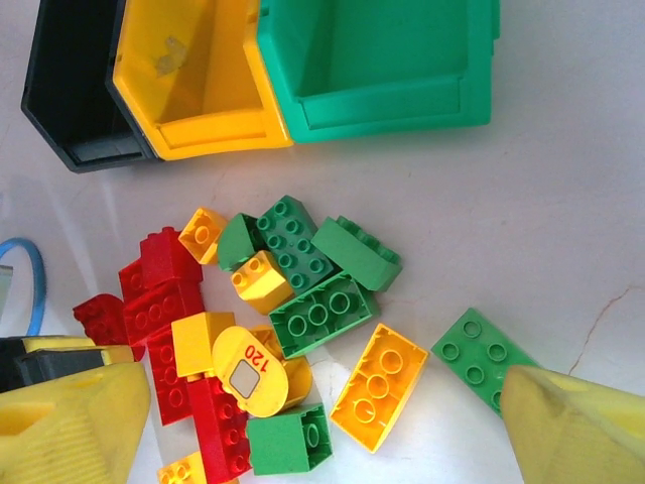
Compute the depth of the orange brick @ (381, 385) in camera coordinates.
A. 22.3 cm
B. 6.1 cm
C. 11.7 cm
A
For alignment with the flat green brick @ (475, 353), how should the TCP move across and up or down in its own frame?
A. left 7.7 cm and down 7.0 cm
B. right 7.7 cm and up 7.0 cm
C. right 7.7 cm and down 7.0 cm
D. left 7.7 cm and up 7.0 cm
C
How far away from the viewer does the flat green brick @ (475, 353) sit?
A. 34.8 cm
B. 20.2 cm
B
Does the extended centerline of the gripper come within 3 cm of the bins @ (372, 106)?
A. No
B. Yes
A
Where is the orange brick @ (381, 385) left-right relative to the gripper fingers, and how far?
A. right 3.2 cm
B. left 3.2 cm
A
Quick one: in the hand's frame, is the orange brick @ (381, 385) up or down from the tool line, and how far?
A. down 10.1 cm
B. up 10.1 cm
A
